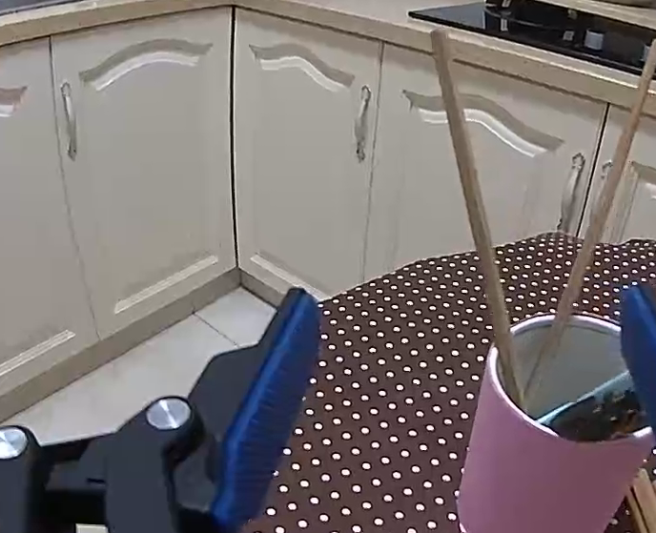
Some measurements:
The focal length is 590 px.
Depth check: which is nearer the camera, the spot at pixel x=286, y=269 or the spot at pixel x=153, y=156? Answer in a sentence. Checking the spot at pixel x=286, y=269 against the spot at pixel x=153, y=156, the one with less depth is the spot at pixel x=153, y=156.
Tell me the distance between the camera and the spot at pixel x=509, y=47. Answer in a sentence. From the lens, the spot at pixel x=509, y=47 is about 80.2 centimetres away.
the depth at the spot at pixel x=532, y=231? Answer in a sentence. The distance between the lens and the spot at pixel x=532, y=231 is 89.4 centimetres.
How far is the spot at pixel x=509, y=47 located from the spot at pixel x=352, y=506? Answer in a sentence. The real-world distance between the spot at pixel x=509, y=47 and the spot at pixel x=352, y=506 is approximately 73.2 centimetres.
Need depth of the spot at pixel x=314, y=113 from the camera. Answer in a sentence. The spot at pixel x=314, y=113 is at a depth of 110.3 centimetres.
